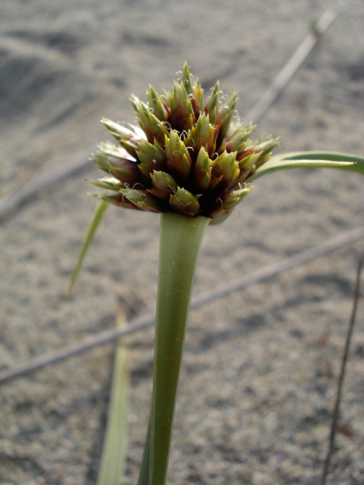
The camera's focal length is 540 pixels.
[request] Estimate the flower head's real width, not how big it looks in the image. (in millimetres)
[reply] About 26 millimetres.
